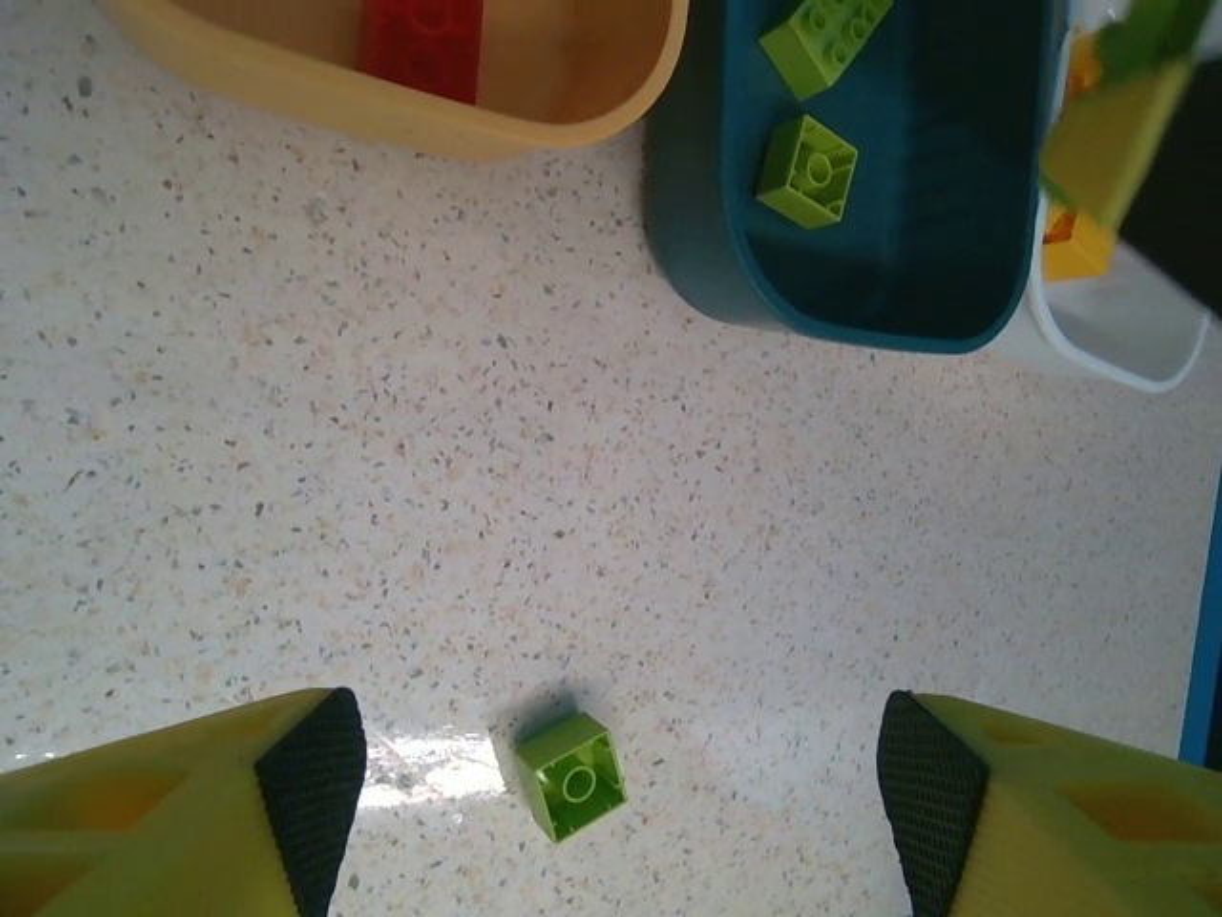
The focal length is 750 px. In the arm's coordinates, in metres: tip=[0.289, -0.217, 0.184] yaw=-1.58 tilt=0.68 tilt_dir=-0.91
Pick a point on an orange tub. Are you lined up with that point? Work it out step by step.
Orange tub: pixel (569, 67)
Going straight down, the gripper lands at: (338, 534)
Offset right in the image ≈ 0.079 m
Offset up in the image ≈ 0.158 m
Image right, in the arm's axes = (cos(yaw), sin(yaw)) = (cos(-1.58), sin(-1.58)) = (-0.009, -1.000)
Image up, in the arm's axes = (-sin(yaw), cos(yaw)) = (1.000, -0.009)
Move = offset right · image right + offset up · image up = 0.079 · (-0.009, -1.000) + 0.158 · (1.000, -0.009) = (0.157, -0.080) m
Goal = tip + move = (0.289, -0.217) + (0.157, -0.080) = (0.446, -0.297) m
Length of the move = √(0.157² + (-0.080)²) = 0.176 m
Lined up (within 0.02 m)? 0.176 ≥ 0.02, so no
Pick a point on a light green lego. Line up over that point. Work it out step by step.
Light green lego: pixel (808, 161)
Going straight down, the gripper lands at: (338, 534)
Offset right in the image ≈ 0.179 m
Offset up in the image ≈ 0.139 m
Image right, in the arm's axes = (cos(yaw), sin(yaw)) = (cos(-1.58), sin(-1.58)) = (-0.009, -1.000)
Image up, in the arm's axes = (-sin(yaw), cos(yaw)) = (1.000, -0.009)
Move = offset right · image right + offset up · image up = 0.179 · (-0.009, -1.000) + 0.139 · (1.000, -0.009) = (0.137, -0.180) m
Goal = tip + move = (0.289, -0.217) + (0.137, -0.180) = (0.426, -0.397) m
Length of the move = √(0.137² + (-0.180)²) = 0.226 m
Lined up before moving (within 0.02 m)? 0.226 ≥ 0.02, so no
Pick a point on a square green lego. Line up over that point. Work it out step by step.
Square green lego: pixel (566, 765)
Going straight down, the gripper lands at: (338, 534)
Offset right in the image ≈ 0.073 m
Offset up in the image ≈ -0.087 m
Image right, in the arm's axes = (cos(yaw), sin(yaw)) = (cos(-1.58), sin(-1.58)) = (-0.009, -1.000)
Image up, in the arm's axes = (-sin(yaw), cos(yaw)) = (1.000, -0.009)
Move = offset right · image right + offset up · image up = 0.073 · (-0.009, -1.000) + (-0.087) · (1.000, -0.009) = (-0.088, -0.072) m
Goal = tip + move = (0.289, -0.217) + (-0.088, -0.072) = (0.201, -0.289) m
Length of the move = √((-0.088)² + (-0.072)²) = 0.114 m
Lined up before moving (within 0.02 m)? 0.114 ≥ 0.02, so no
